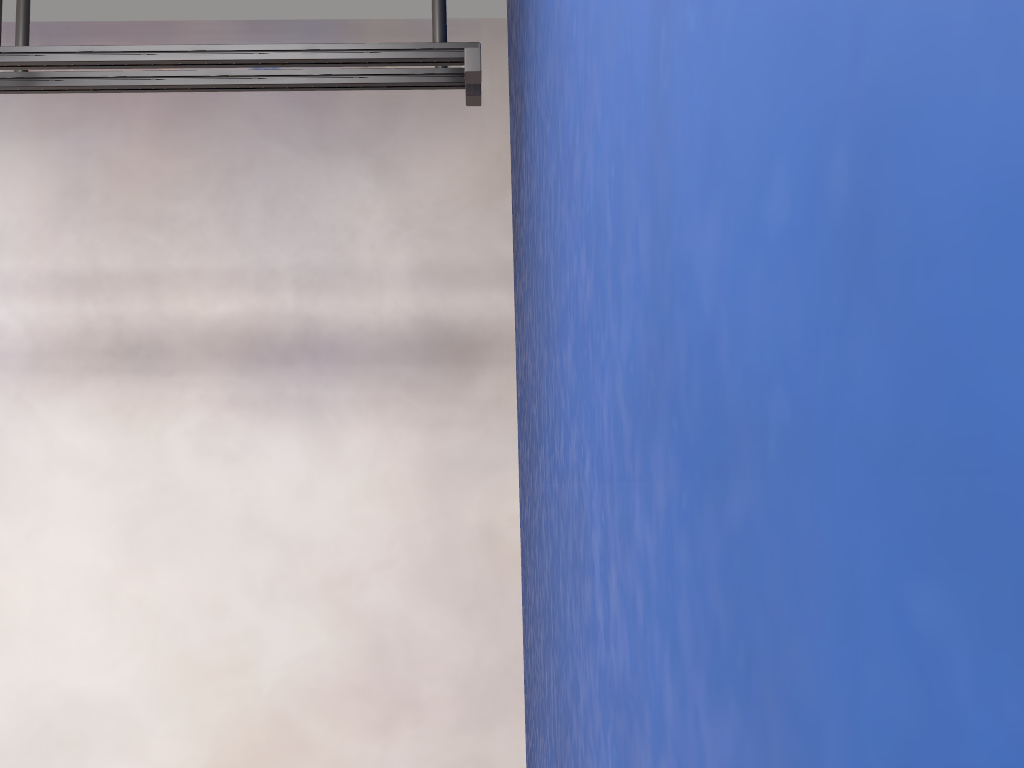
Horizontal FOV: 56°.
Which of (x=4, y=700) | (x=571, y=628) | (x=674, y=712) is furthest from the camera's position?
(x=4, y=700)

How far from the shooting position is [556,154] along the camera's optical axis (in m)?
1.43

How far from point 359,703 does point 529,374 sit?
67.07 inches

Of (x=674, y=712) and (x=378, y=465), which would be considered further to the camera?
(x=378, y=465)

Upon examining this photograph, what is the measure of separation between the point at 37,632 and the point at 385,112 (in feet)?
7.44

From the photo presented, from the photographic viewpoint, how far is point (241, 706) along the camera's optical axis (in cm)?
339.8

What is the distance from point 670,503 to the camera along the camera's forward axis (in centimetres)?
62.8

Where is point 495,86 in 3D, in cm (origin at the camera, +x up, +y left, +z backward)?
(113.6, 6.3, -367.0)

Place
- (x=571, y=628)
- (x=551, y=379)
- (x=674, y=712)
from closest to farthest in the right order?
(x=674, y=712), (x=571, y=628), (x=551, y=379)

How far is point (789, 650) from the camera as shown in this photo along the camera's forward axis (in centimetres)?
39.0

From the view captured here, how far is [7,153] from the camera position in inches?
140.96

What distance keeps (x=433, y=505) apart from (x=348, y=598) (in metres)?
0.45

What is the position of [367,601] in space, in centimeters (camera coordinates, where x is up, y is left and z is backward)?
(-78.1, 51.9, -345.0)

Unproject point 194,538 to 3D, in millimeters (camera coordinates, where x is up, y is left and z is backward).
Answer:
(-555, 1141, -3454)

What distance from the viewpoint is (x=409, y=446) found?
351.4 centimetres

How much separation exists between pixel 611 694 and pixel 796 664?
1.938 feet

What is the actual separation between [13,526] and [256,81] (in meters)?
2.00

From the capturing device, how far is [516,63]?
2.63m

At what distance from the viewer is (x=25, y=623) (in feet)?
11.17

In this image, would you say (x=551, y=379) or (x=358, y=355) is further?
(x=358, y=355)

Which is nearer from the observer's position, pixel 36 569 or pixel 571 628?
pixel 571 628

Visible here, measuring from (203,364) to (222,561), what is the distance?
28.27 inches

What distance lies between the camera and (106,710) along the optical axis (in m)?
3.38
